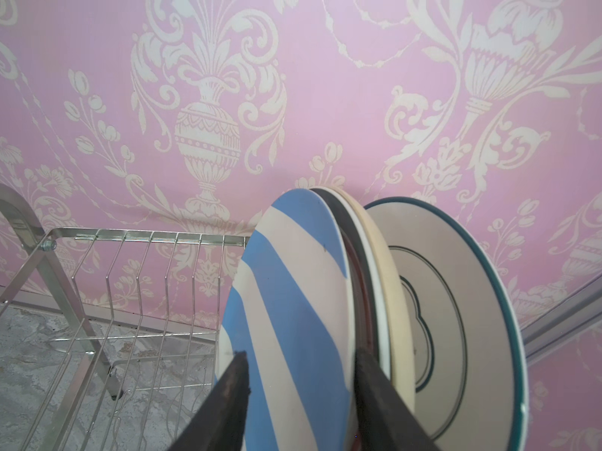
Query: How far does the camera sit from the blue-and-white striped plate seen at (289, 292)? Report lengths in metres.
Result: approximately 0.148 m
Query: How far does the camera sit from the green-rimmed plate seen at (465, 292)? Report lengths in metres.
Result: approximately 0.147 m
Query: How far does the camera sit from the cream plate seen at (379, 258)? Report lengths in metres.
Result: approximately 0.109 m
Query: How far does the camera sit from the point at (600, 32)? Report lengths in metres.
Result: approximately 0.219 m
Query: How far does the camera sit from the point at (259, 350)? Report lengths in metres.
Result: approximately 0.160 m
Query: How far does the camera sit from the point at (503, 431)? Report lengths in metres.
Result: approximately 0.111 m
